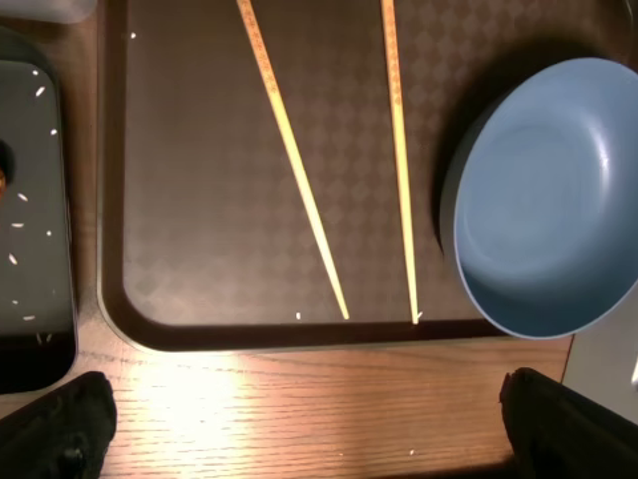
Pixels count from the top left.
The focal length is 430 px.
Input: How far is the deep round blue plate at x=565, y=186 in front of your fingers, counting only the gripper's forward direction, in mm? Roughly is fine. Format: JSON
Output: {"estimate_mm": 270}
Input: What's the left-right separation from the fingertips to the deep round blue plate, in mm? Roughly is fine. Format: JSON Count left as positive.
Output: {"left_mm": -217}
